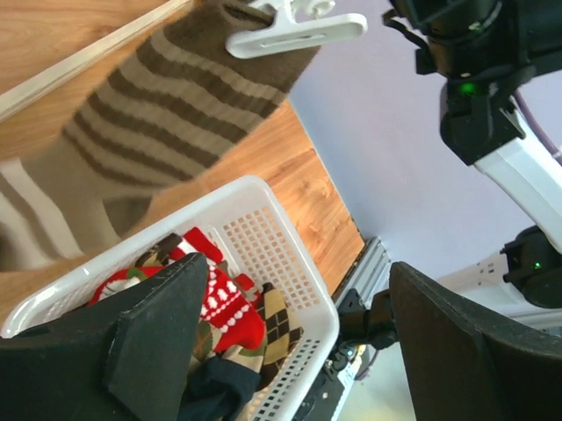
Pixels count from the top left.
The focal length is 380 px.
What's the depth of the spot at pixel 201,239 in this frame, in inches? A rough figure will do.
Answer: The spot at pixel 201,239 sits about 20 inches away.
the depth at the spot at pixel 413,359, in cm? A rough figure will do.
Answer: It's 11 centimeters away.
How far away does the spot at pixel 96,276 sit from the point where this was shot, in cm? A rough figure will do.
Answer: 33 centimeters, roughly.
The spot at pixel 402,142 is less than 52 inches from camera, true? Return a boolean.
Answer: True
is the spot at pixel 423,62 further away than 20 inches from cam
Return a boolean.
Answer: False
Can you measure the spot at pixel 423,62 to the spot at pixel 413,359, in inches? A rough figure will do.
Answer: Close to 12 inches.
